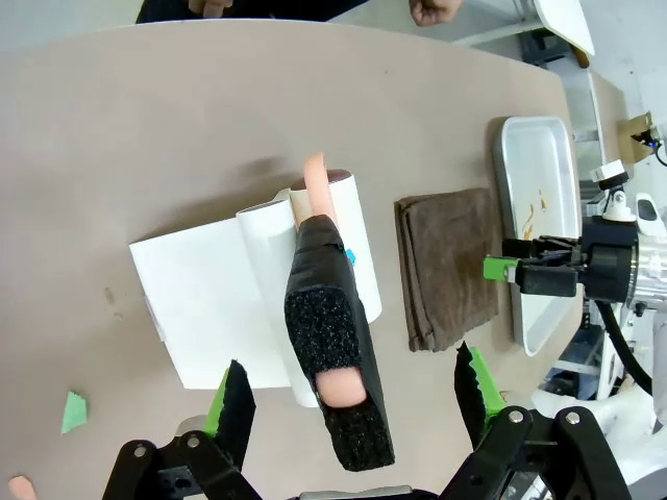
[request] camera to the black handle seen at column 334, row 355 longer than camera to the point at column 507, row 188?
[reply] no
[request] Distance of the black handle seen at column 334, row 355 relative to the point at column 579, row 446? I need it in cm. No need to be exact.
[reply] 8 centimetres
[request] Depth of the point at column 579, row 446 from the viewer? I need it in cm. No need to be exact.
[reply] 8 centimetres
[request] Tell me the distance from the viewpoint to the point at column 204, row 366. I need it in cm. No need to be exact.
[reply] 22 centimetres
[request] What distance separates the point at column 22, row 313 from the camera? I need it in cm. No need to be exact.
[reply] 16 centimetres
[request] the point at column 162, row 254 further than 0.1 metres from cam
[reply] yes
